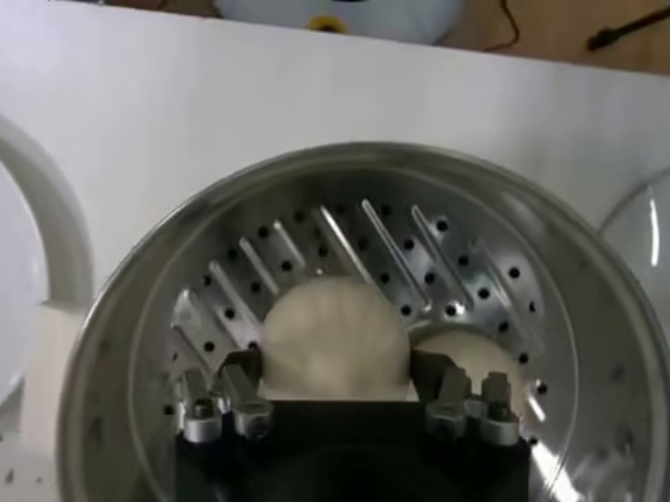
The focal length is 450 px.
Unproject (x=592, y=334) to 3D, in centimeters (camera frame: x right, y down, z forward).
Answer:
(15.0, 4.9, 26.5)

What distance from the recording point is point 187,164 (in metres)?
0.40

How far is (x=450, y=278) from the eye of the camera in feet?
0.91

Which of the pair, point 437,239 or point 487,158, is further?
point 487,158

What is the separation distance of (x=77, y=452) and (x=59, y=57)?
34.3 centimetres

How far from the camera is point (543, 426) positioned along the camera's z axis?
0.29 metres

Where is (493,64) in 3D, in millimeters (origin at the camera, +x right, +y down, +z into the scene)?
(142, -167, 408)

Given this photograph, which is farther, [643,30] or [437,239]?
[643,30]

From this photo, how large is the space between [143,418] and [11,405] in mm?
256

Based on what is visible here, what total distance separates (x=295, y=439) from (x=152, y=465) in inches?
6.98

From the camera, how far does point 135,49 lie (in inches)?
15.17

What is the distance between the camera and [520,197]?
0.21m

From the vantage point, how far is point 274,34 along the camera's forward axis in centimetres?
39.3

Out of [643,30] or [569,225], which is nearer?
[569,225]

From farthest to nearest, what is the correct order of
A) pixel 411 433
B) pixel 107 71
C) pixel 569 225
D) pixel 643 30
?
pixel 643 30
pixel 107 71
pixel 569 225
pixel 411 433

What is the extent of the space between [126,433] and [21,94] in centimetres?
32.0

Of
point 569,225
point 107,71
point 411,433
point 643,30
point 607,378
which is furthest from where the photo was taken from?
point 643,30

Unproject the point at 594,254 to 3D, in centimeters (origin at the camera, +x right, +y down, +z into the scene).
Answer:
(11.5, 0.2, 20.4)

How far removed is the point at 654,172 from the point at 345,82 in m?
0.30

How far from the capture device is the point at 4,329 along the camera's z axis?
39.5 centimetres

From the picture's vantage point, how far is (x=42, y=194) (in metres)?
0.40

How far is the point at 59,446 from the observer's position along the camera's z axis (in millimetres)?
195

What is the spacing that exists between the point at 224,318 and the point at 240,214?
65mm
